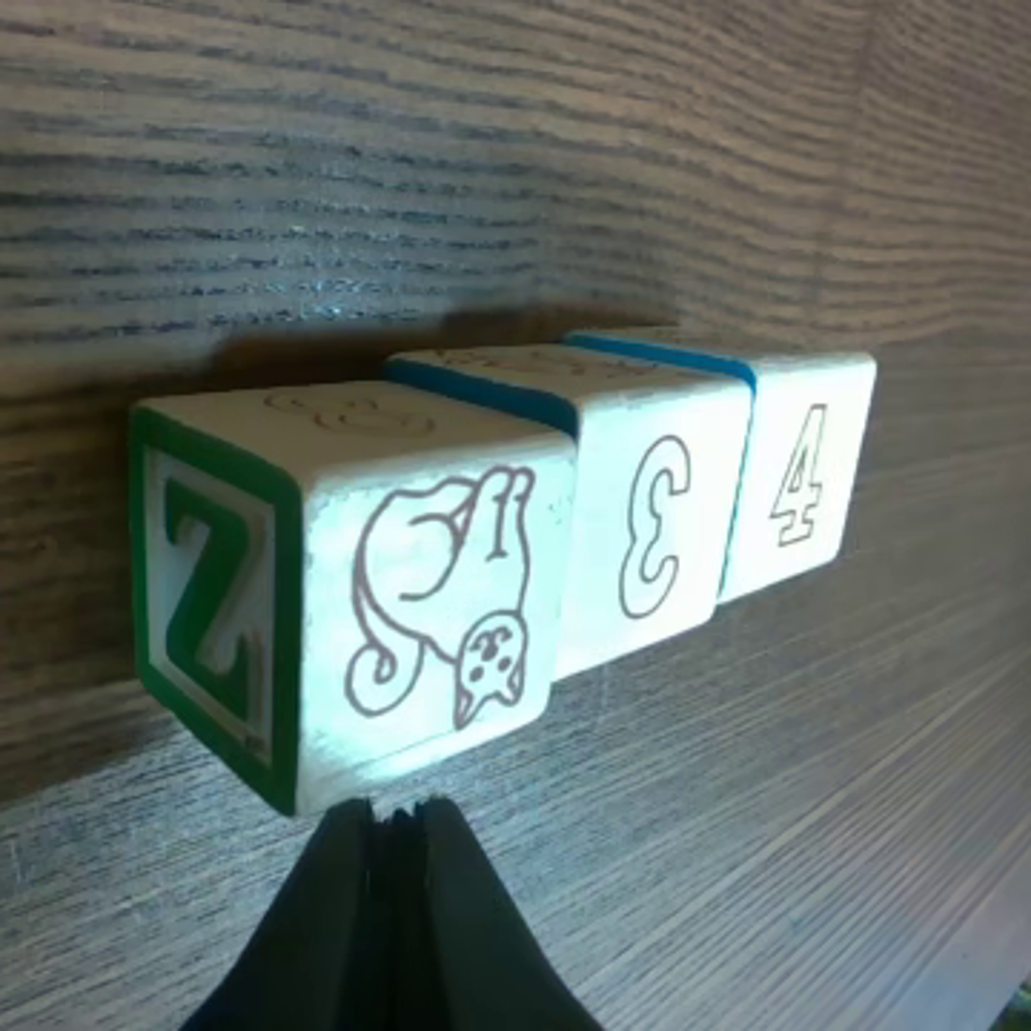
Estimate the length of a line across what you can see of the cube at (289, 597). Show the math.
Actual size: about 4.0 cm
Endpoints: (136, 597), (557, 597)
Size in the image = 557 - 136 = 421 px
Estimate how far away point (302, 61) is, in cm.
9.0
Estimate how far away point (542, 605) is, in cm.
8.6
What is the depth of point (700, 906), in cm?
20.4
